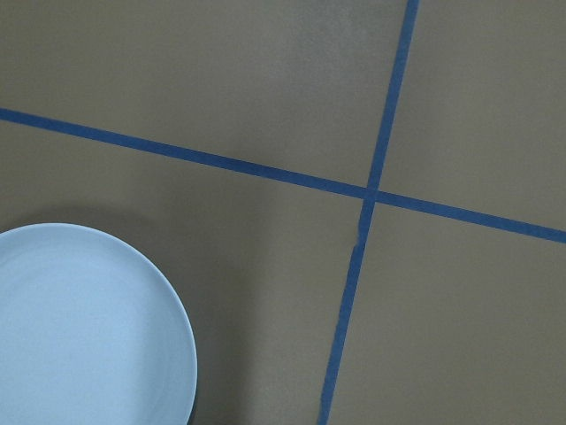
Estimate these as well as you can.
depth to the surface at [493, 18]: 35 centimetres
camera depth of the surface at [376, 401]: 35 centimetres
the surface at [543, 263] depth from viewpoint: 35 centimetres
